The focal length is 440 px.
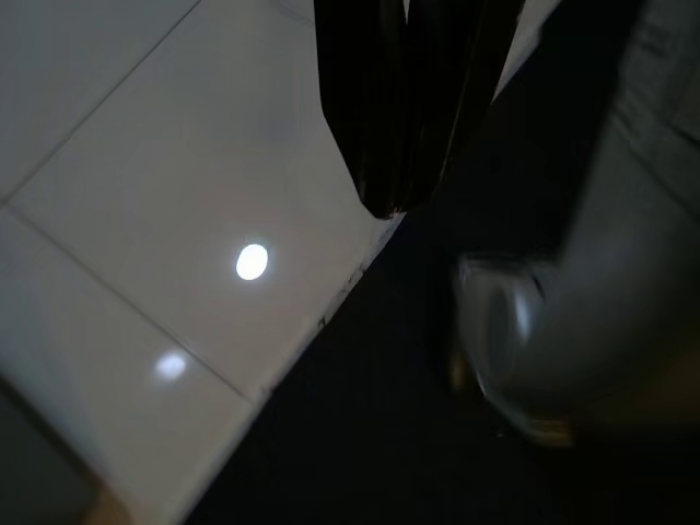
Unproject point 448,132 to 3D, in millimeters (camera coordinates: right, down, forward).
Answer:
(17, -24, 78)

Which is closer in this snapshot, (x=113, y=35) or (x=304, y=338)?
(x=304, y=338)

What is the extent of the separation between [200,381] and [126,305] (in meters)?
0.19

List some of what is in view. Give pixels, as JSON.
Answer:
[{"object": "floor tiles", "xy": [141, 186]}]

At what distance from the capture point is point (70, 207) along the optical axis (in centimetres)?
80.1

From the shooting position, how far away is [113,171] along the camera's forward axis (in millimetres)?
811

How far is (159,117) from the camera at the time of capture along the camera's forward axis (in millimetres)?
831

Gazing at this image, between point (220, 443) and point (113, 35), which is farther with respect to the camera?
point (113, 35)

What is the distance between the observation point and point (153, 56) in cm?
86.5

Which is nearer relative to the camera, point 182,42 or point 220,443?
point 220,443

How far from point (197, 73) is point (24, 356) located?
0.61 metres

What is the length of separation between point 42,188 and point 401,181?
94.7cm

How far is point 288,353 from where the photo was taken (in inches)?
26.96

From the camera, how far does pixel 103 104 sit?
2.742 feet

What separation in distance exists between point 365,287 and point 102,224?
51.1 centimetres

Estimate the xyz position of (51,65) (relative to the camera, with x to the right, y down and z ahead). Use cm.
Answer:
(-60.9, -40.6, 87.6)

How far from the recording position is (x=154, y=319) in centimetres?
72.8

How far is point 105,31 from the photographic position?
2.927 feet
